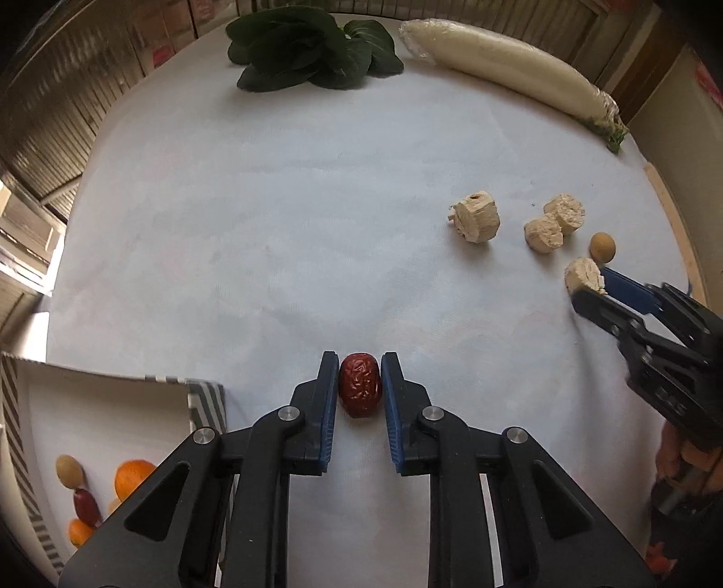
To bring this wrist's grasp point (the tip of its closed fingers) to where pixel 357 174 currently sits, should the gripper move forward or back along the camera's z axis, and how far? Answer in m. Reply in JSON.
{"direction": "forward", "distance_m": 0.032}

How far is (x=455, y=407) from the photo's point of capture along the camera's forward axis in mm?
126

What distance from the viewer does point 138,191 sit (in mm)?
153

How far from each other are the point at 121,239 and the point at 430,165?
0.223 meters

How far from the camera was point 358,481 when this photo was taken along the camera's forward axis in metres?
0.112

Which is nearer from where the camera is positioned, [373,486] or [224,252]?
[373,486]

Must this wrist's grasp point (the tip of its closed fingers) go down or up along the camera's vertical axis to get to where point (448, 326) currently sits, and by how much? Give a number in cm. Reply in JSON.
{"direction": "up", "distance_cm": 1.9}

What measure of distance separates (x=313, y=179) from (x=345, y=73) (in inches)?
5.12

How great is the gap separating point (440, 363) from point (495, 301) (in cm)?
4.9

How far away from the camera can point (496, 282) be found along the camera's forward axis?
148 mm

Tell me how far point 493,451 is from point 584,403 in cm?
12.9

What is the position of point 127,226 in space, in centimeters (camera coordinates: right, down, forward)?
(-16.4, -4.9, 14.3)

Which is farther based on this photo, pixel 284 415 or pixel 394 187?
pixel 394 187

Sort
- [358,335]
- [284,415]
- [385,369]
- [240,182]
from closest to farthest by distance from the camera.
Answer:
[284,415]
[385,369]
[358,335]
[240,182]

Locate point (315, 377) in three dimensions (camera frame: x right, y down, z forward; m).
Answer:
(-0.020, 0.038, 0.126)

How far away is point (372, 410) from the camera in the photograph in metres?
0.114

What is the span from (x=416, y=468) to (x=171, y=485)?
0.067 meters

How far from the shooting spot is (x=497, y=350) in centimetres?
13.6

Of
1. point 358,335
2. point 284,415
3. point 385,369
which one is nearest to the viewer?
point 284,415

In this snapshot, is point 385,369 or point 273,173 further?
point 273,173

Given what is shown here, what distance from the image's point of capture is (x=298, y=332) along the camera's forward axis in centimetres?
13.2

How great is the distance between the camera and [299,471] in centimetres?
6.7

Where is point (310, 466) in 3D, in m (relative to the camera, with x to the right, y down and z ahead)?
(-0.013, 0.048, 0.067)

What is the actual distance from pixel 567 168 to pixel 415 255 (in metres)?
0.202

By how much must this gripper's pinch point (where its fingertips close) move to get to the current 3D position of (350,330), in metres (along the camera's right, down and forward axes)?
(-0.003, -0.018, 0.004)

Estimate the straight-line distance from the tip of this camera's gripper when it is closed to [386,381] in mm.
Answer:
30

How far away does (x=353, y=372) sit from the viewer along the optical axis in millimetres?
114
